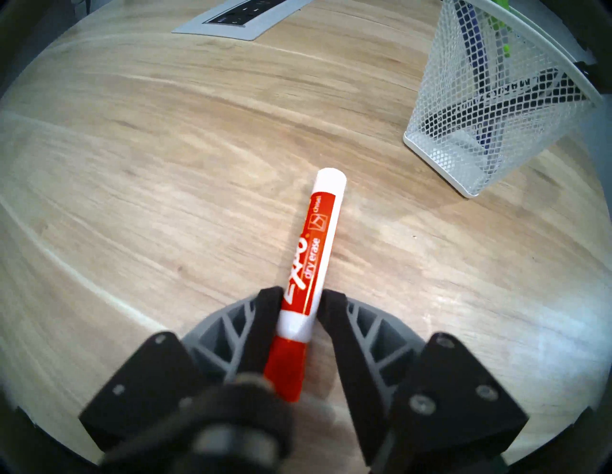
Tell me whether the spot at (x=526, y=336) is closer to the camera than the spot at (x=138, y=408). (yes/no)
No
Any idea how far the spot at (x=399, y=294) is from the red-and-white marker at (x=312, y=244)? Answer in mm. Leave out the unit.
55
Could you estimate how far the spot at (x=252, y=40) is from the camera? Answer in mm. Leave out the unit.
225
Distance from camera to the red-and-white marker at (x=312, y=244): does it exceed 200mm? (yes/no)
No
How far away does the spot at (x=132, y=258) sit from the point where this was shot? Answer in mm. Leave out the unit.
118
